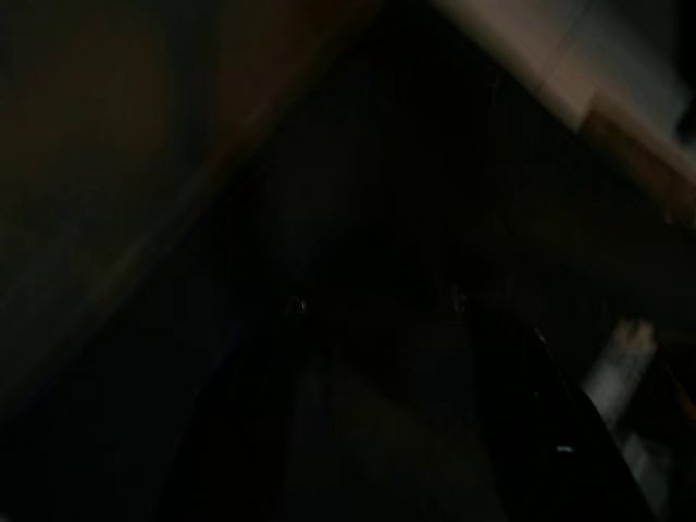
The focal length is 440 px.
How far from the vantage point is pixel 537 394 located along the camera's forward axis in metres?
0.077
